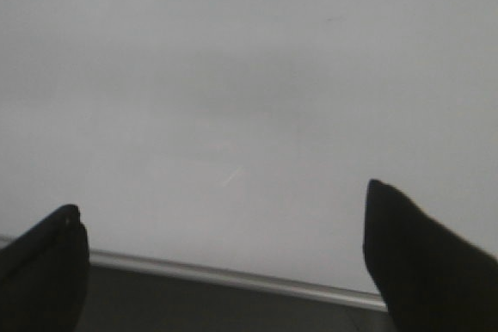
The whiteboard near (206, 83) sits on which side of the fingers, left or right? Confirmed: left.
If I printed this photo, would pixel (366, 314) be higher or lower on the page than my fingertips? In the photo, pixel (366, 314) appears lower than the fingertips.
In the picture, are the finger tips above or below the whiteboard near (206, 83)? In the picture, the finger tips are below the whiteboard near (206, 83).
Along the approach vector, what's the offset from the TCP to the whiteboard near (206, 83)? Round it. That'd be 23 centimetres.
